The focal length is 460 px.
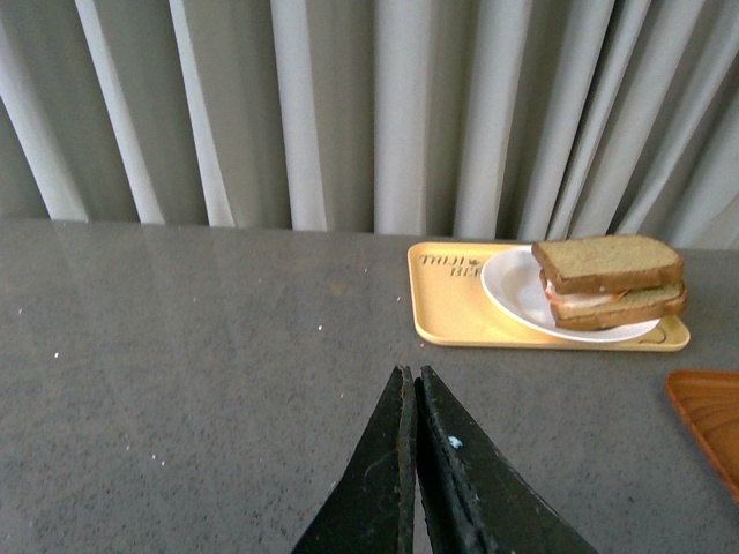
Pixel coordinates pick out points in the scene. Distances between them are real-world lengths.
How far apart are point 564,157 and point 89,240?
0.718 m

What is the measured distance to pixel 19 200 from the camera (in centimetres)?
75.8

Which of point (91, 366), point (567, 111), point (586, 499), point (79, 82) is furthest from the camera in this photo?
point (79, 82)

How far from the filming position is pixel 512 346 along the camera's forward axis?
490mm

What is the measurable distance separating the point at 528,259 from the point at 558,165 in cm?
14.7

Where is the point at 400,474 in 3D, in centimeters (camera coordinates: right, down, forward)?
(0.5, 2.8, 6.7)

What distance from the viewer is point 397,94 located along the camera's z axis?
59.8 centimetres

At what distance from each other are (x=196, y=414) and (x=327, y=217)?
0.378 metres

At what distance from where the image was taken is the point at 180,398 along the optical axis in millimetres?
429

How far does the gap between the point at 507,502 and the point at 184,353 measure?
1.560 feet

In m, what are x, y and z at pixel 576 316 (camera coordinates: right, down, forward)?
(0.224, 0.036, 0.495)

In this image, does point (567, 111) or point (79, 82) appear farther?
point (79, 82)

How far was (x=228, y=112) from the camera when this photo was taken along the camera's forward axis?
625 millimetres

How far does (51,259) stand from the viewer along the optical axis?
66.0 centimetres

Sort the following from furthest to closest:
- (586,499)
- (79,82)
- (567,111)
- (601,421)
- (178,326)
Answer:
1. (79,82)
2. (567,111)
3. (178,326)
4. (601,421)
5. (586,499)

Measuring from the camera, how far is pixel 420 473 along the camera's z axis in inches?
3.47

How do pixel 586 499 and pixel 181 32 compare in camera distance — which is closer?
pixel 586 499

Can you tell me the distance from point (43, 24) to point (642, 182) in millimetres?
859

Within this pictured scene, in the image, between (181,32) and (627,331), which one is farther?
(181,32)

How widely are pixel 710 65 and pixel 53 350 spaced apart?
2.726 feet

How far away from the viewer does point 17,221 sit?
30.33 inches

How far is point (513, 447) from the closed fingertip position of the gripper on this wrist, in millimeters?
324

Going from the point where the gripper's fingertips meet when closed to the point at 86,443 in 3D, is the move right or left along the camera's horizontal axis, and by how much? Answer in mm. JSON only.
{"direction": "left", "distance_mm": 247}

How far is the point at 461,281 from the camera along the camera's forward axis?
1.997 feet

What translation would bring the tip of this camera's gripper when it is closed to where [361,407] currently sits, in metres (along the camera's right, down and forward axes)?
(-0.015, 0.092, 0.319)

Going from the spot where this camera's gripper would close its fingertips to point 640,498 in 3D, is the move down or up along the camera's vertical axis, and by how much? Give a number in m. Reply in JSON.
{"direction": "down", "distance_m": 0.140}

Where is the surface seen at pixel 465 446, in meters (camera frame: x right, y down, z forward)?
(0.015, 0.026, 0.073)
